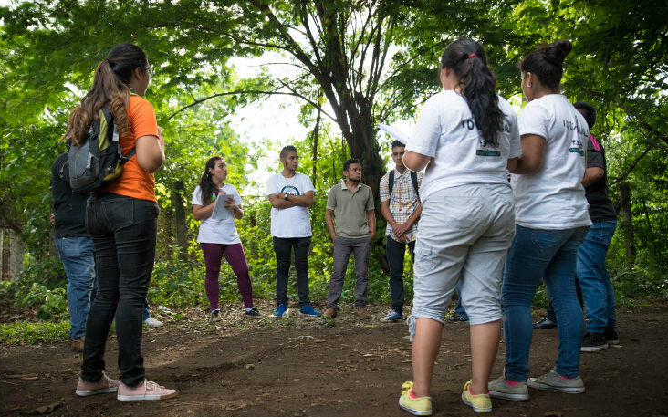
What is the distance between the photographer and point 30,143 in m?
7.75

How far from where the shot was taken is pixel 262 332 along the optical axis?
590 centimetres

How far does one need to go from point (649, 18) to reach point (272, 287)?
729 cm

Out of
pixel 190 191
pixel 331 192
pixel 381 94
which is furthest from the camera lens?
pixel 190 191

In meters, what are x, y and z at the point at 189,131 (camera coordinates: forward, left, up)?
(13.33, 3.89, 2.06)

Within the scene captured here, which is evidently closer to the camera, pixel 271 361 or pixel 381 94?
pixel 271 361

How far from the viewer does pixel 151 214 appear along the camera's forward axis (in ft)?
9.92

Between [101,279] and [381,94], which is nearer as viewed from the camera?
[101,279]

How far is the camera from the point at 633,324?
590 centimetres

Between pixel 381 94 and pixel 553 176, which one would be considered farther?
pixel 381 94

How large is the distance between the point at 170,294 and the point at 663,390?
24.5ft

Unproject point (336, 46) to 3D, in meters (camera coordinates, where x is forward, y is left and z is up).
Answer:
(9.22, -0.04, 3.00)

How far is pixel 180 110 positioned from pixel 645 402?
7.79 meters

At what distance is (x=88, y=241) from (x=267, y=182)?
2711mm

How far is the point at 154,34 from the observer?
26.3ft

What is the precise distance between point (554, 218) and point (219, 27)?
22.4ft

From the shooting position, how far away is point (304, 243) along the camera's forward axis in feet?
22.5

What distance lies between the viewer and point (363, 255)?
22.2ft

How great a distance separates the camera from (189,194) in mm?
12909

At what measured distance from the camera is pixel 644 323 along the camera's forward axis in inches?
234

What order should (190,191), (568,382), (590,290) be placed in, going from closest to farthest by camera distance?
(568,382) < (590,290) < (190,191)

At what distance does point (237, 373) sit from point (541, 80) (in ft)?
9.97

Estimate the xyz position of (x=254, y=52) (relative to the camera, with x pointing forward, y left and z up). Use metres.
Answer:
(8.56, 1.37, 2.68)
